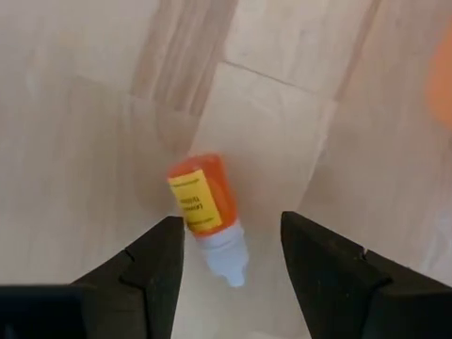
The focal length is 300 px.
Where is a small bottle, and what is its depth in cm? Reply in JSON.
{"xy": [197, 175], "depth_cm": 9.9}
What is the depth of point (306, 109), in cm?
11.2
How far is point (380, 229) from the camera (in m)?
0.122
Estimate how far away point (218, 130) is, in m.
0.112
